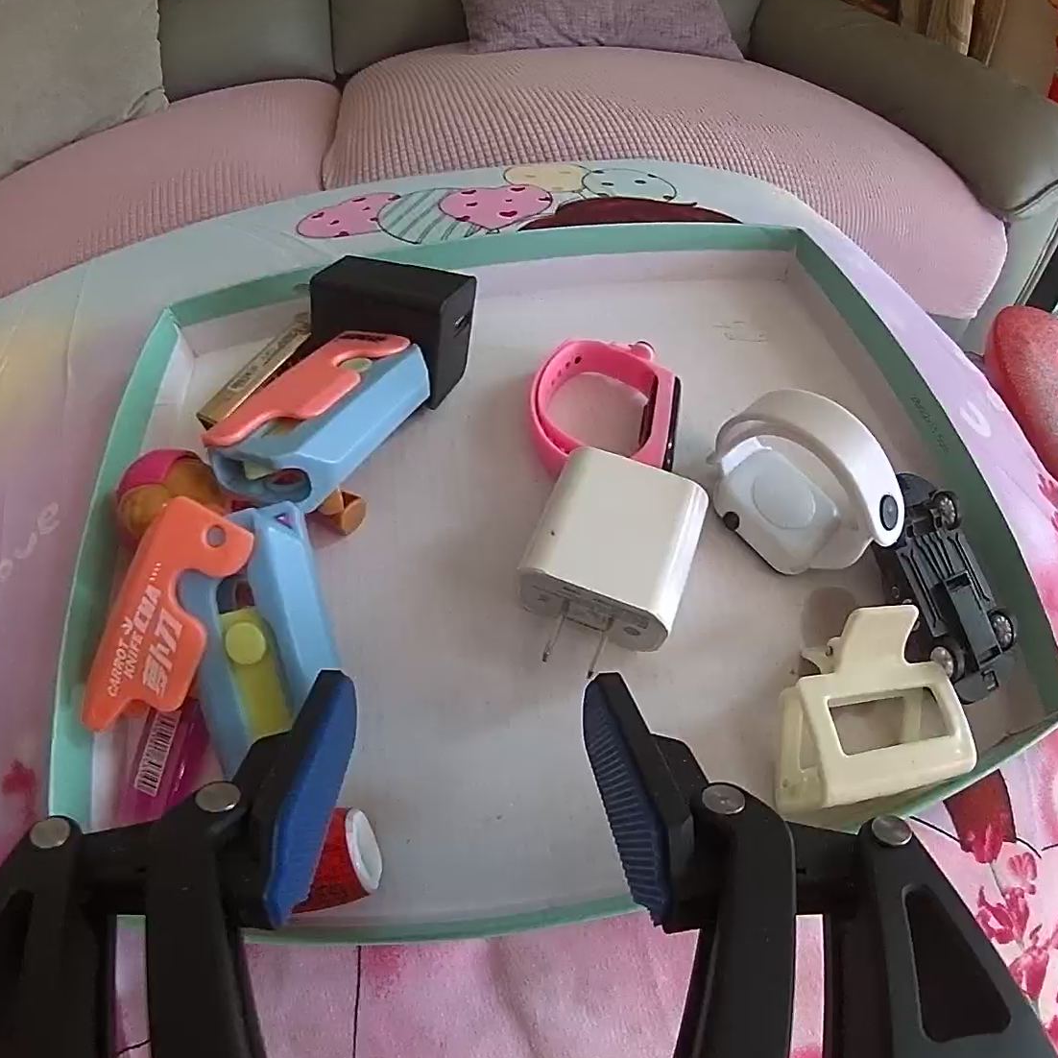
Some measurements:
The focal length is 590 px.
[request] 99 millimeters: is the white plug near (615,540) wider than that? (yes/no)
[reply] no
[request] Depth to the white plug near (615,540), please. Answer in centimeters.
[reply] 14
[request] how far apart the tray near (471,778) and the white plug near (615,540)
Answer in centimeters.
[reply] 7
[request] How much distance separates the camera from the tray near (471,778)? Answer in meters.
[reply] 0.14
